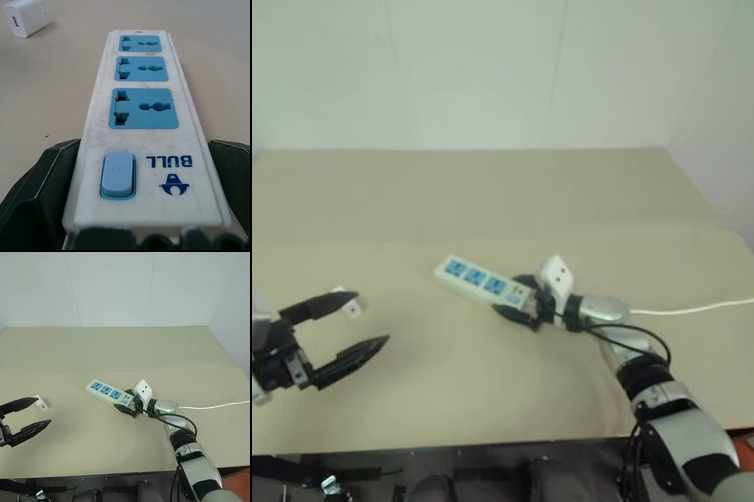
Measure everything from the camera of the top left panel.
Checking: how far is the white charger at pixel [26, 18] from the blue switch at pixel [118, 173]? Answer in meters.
0.227 meters

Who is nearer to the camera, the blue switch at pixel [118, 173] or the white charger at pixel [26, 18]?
the blue switch

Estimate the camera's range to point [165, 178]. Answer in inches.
2.8 inches

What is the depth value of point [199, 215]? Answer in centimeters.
6.2 centimeters

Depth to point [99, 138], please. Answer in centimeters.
8.4 centimeters

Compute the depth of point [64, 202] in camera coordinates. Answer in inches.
2.8 inches

